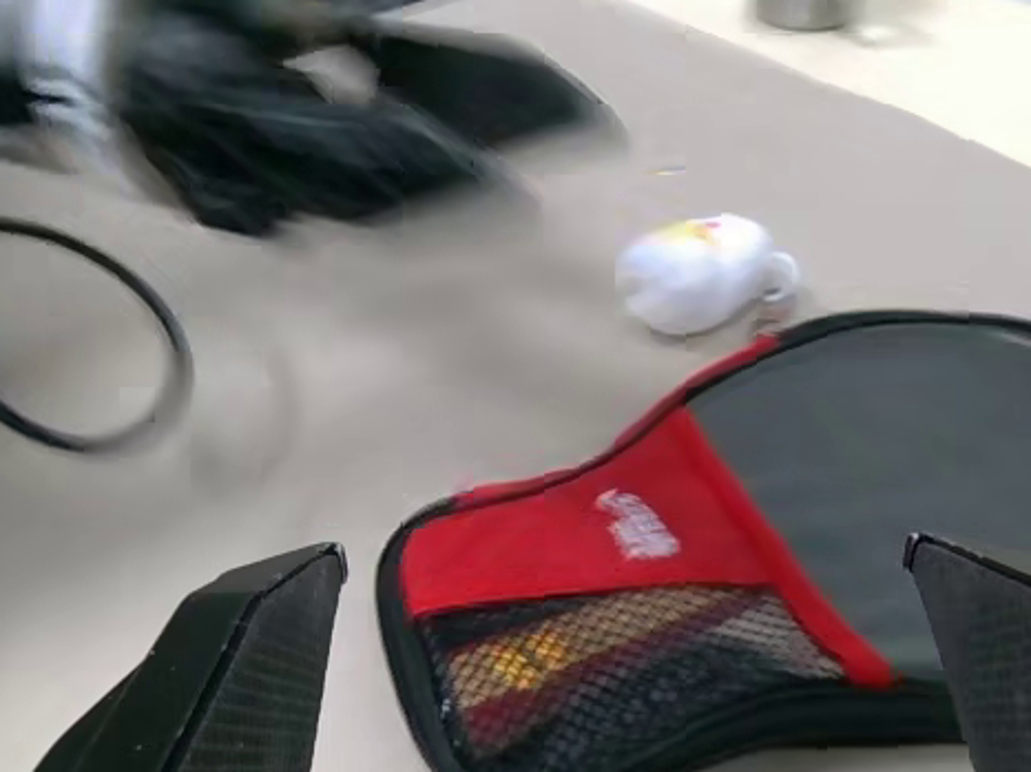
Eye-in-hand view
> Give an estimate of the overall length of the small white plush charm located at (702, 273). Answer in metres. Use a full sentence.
The estimated length of the small white plush charm located at (702, 273) is 0.067 m.
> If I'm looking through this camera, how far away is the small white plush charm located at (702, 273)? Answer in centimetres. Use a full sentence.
The small white plush charm located at (702, 273) is at a depth of 34.5 cm.
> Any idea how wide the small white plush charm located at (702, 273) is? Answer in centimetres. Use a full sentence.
The width of the small white plush charm located at (702, 273) is 4.7 cm.
